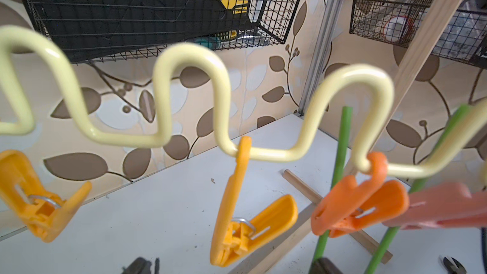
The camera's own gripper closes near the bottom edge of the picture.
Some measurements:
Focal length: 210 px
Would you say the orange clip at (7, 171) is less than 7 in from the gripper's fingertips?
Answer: yes
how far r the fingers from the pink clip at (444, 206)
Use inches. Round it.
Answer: About 4 in.
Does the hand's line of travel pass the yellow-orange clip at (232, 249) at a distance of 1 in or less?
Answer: yes
